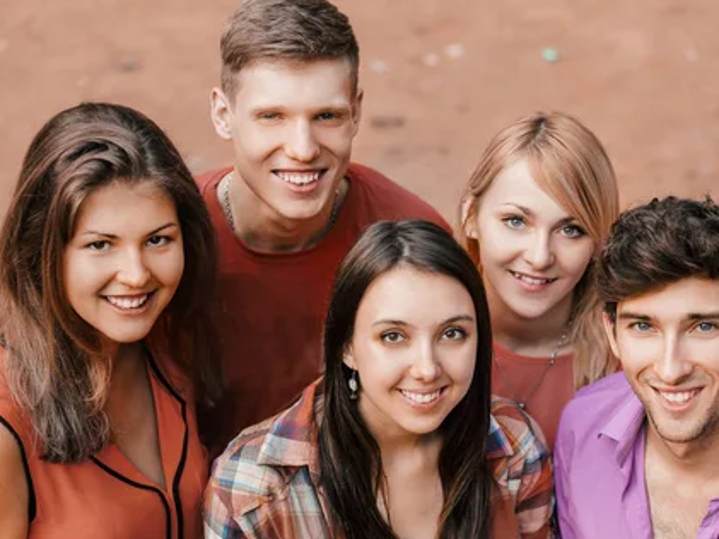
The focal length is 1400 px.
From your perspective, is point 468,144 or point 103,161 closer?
point 103,161

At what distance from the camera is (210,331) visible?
397 centimetres

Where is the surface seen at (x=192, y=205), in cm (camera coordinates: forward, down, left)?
(359, -16, 43)

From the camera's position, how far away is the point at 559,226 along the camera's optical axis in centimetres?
398

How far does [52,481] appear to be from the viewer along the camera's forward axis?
11.1ft

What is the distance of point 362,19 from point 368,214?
4399mm

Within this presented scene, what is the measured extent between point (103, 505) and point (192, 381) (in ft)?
1.86

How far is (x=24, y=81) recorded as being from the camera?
26.6 feet

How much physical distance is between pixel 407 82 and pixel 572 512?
4.74 m

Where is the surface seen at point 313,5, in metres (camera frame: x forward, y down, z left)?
(4.00, -0.75, 0.13)

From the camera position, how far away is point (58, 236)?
3.35m

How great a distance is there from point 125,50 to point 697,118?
3.36 m

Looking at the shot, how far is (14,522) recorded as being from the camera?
3333 mm

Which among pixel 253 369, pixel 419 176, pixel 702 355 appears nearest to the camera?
pixel 702 355

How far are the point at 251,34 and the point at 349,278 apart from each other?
961 millimetres

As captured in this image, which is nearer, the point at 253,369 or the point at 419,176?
the point at 253,369

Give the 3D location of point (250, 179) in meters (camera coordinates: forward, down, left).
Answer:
(4.03, -0.26, 0.31)

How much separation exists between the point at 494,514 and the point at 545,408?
581 millimetres

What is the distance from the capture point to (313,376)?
4.33 m

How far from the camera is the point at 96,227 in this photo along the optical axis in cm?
336

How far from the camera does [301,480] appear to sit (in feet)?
11.2

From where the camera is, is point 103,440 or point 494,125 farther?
point 494,125

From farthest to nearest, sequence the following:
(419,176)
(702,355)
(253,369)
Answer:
1. (419,176)
2. (253,369)
3. (702,355)
